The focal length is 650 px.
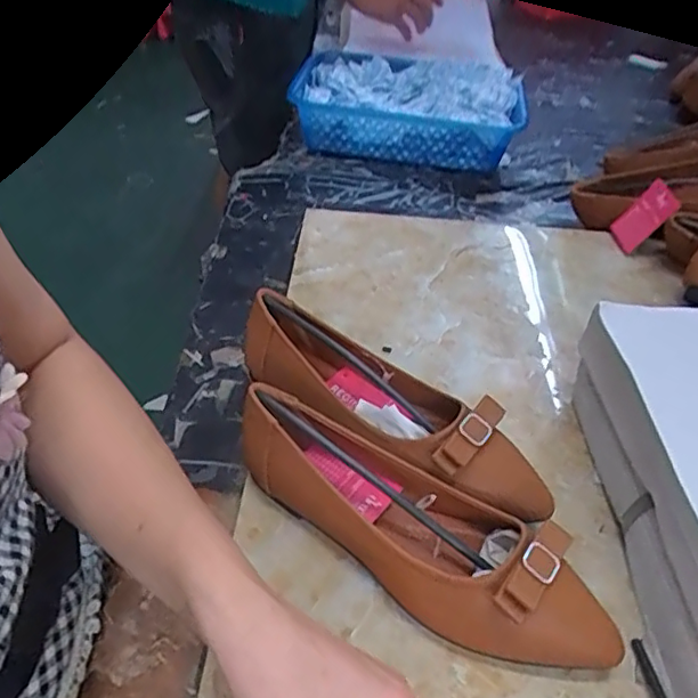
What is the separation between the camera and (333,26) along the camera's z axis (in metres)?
1.258

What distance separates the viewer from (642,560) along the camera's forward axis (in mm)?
430

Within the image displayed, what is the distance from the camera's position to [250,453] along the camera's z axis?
452 millimetres

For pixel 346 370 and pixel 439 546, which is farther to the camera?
pixel 346 370

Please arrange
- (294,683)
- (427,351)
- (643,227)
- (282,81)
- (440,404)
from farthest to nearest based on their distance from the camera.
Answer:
1. (282,81)
2. (643,227)
3. (427,351)
4. (440,404)
5. (294,683)

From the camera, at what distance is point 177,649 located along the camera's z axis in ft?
1.253

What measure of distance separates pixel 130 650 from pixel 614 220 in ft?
2.230

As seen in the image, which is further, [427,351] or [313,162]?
[313,162]

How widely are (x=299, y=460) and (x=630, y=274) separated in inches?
18.53

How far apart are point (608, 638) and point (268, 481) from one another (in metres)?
0.229

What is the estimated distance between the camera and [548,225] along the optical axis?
812 millimetres

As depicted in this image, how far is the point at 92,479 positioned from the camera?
0.351 metres

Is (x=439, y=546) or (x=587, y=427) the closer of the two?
(x=439, y=546)

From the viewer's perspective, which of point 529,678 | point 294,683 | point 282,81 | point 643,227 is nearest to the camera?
point 294,683

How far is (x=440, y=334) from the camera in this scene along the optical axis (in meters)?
0.610

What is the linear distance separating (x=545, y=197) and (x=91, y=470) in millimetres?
722

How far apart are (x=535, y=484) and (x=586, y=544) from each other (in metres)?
0.059

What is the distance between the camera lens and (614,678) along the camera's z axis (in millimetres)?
382

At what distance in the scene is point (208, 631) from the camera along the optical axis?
296 millimetres

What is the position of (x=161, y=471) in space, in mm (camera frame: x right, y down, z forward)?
(-103, 67, 358)

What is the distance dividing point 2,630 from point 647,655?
35.4cm

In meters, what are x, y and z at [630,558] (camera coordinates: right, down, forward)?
(0.191, 0.142, 0.444)

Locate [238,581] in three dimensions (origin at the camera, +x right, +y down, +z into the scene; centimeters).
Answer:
(-5.3, 11.1, 31.1)
